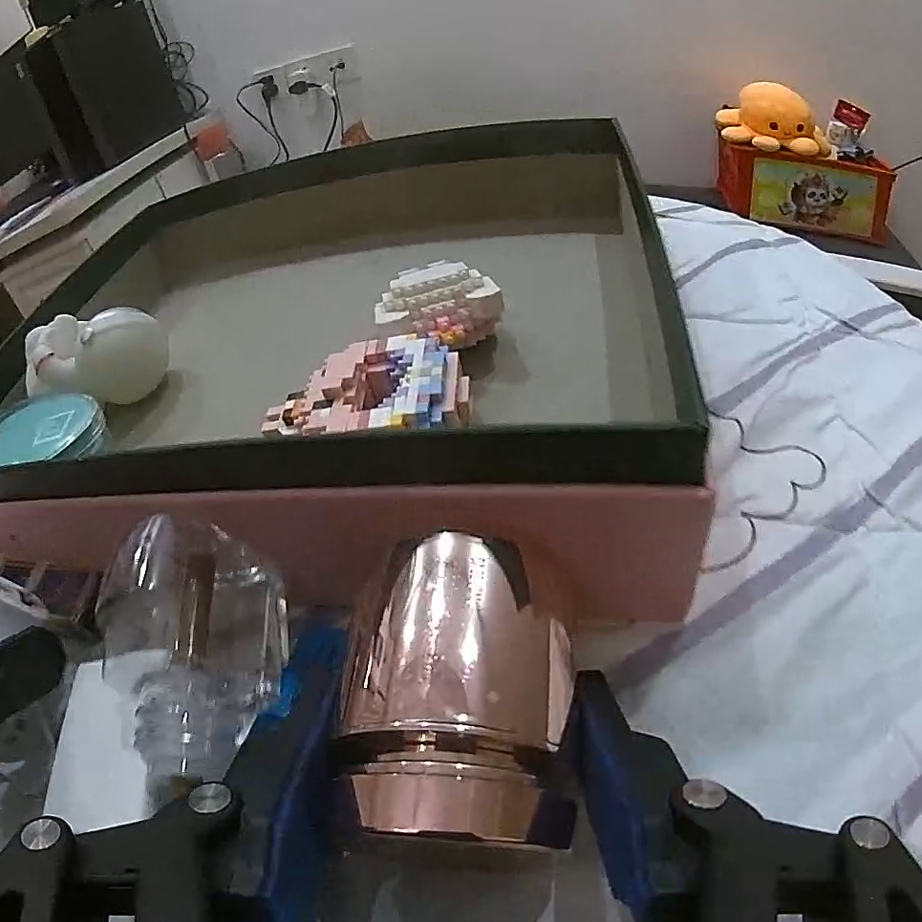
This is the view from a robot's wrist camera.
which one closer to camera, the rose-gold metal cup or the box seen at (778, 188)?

rose-gold metal cup

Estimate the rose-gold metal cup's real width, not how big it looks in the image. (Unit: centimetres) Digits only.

4.1

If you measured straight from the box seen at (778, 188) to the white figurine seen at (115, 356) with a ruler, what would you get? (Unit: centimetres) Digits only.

106.7

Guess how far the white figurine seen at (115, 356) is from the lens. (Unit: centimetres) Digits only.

20.5

